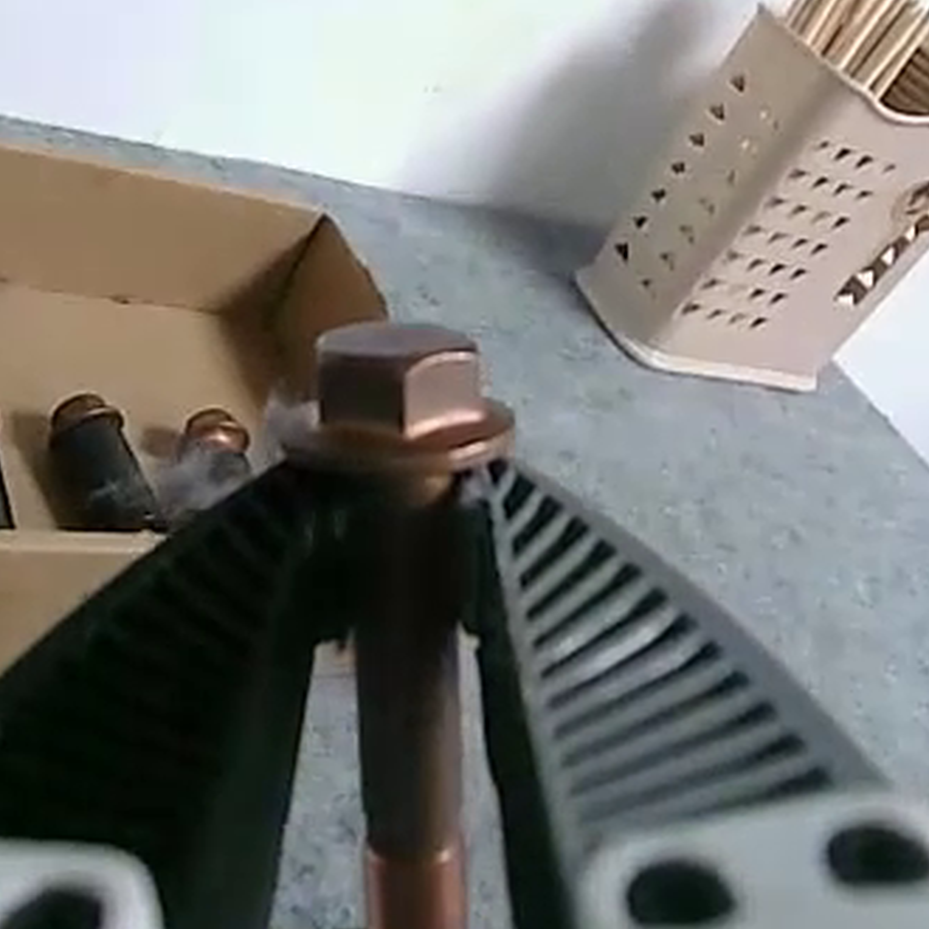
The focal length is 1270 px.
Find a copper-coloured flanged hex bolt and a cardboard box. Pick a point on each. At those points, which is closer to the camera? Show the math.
Copper-coloured flanged hex bolt: at (94, 460), depth ~ 34.1 cm
Cardboard box: at (32, 277), depth ~ 40.6 cm
Depths: 34.1 < 40.6
Answer: copper-coloured flanged hex bolt
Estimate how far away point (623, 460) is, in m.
0.533
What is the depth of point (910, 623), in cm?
54.9
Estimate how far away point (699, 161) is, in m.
0.598
